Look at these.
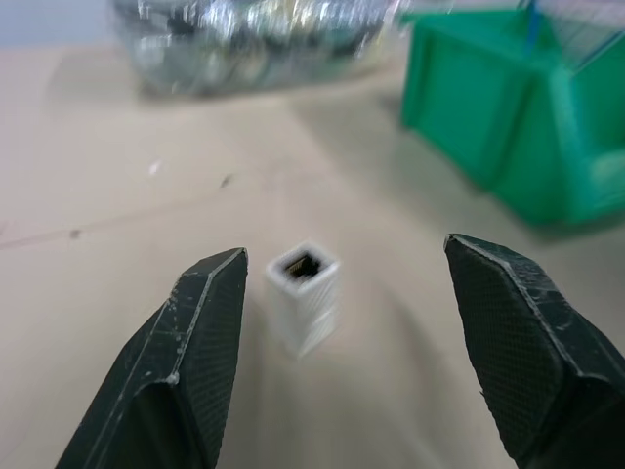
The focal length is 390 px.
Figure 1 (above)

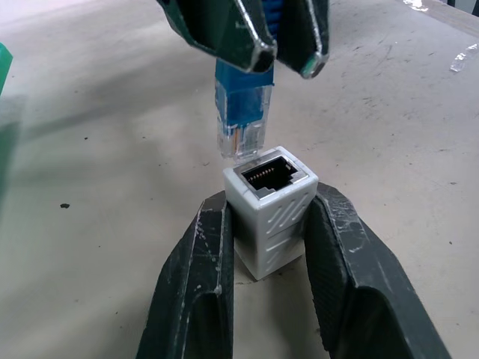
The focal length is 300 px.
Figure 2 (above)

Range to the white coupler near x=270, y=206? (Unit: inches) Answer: 2.8 inches
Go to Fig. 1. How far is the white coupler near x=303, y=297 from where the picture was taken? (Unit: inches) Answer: 4.4 inches
